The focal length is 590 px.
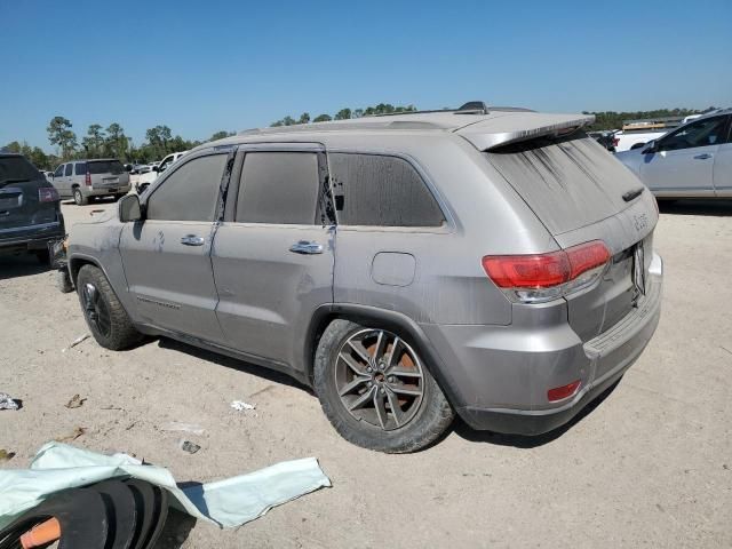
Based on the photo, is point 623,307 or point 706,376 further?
point 706,376

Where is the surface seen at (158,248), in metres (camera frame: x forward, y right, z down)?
(4.22, -1.49, -0.18)

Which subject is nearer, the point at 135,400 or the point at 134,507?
the point at 134,507

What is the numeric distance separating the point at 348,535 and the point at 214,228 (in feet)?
6.91

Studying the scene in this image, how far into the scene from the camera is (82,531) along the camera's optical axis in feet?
8.14

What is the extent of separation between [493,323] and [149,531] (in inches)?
69.3

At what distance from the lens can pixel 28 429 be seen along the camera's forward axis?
153 inches

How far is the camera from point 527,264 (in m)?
2.57

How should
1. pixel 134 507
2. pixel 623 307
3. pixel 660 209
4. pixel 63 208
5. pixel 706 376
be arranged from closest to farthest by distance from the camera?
pixel 134 507 → pixel 623 307 → pixel 706 376 → pixel 660 209 → pixel 63 208

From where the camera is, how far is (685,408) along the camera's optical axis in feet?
11.5

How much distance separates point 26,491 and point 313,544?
1.37 metres

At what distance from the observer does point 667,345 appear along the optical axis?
442 centimetres

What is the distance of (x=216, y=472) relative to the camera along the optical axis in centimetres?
323

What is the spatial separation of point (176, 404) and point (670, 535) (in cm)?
306

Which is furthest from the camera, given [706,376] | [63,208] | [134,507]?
[63,208]

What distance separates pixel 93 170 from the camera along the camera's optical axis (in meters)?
22.5

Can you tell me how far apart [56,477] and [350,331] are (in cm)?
157

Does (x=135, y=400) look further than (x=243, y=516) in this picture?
Yes

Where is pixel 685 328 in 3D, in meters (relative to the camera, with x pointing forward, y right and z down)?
(4.73, 2.56, 0.44)

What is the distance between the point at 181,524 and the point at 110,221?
9.22 feet

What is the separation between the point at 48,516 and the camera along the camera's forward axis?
2.66 meters

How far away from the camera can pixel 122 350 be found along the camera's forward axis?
518 centimetres

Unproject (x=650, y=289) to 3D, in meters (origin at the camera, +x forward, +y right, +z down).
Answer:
(3.49, 1.68, 0.09)
